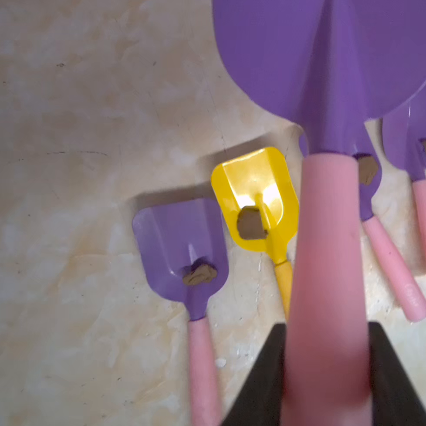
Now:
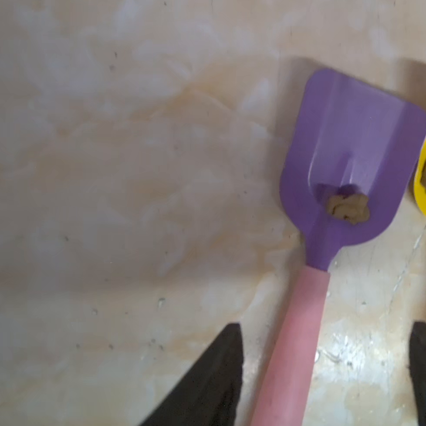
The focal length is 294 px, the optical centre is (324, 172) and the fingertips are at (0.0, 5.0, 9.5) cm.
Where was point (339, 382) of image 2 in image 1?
[244, 367]
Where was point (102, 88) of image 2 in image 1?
[20, 286]
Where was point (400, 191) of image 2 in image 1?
[224, 250]
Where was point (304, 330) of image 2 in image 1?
[199, 357]
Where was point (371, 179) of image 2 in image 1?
[210, 249]
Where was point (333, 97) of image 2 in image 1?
[156, 221]
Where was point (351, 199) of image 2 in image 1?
[197, 271]
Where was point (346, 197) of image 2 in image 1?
[194, 271]
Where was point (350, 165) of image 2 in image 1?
[191, 249]
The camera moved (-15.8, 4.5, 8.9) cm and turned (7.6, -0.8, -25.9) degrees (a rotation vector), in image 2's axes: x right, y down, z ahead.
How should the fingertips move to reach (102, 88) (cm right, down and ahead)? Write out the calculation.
Same point in image 1: (20, 286)
Lens distortion: small
With the camera's turn undone = (20, 286) rotated by (-7.6, 0.8, 25.9) degrees = (-8, 180)
Shift in x = -8 - 102 = -110 px
Pixels from centre = -8 - 324 = -332 px
Depth = (focal length * move right - pixels from centre * move ahead) / shift = (294 * (-15.8) - (-332) * 8.9) / (-110) = (-4645.2 - (-2954.8)) / (-110) = -1690.4 / (-110) = 15.4 cm
Right of the camera ~ -11.6 cm
Down from the camera ~ -4.2 cm
Offset = (right, down, depth) - fingertips = (-11.6, -4.2, 15.4) - (0.0, 5.0, 9.5) = (-11.6, -9.2, 5.9) cm
If I closed now, would that point be between the fingertips? no
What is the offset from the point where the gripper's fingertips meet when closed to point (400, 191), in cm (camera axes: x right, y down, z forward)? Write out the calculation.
Same point in image 1: (224, 250)
Lens distortion: small
With the camera's turn undone = (224, 250) rotated by (-7.6, 0.8, 25.9) degrees = (192, 238)
Shift in x = 192 - 400 = -208 px
Pixels from centre = 192 - 324 = -132 px
Depth = (focal length * move right - pixels from centre * move ahead) / shift = (294 * (-15.8) - (-132) * 8.9) / (-208) = (-4645.2 - (-1174.8)) / (-208) = -3470.4 / (-208) = 16.7 cm
Right of the camera = (x - centre x) * depth / focal length = (400 - 324) * 16.7 / 294 = 4.3 cm
Down from the camera = (y - centre y) * depth / focal length = (191 - 172) * 16.7 / 294 = 1.1 cm
Offset = (right, down, depth) - fingertips = (4.3, 1.1, 16.7) - (0.0, 5.0, 9.5) = (4.3, -3.9, 7.2) cm
If I closed now, would that point be between the fingertips? no
